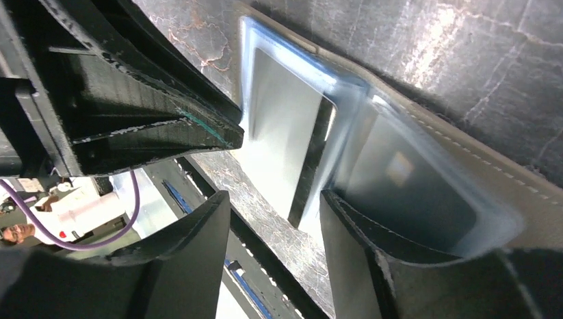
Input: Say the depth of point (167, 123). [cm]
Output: 13.7
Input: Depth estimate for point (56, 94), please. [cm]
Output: 10.8
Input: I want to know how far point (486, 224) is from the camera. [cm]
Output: 9.5
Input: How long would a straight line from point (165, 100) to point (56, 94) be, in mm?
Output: 39
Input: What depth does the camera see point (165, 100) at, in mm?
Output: 131
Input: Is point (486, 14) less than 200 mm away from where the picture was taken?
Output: Yes.
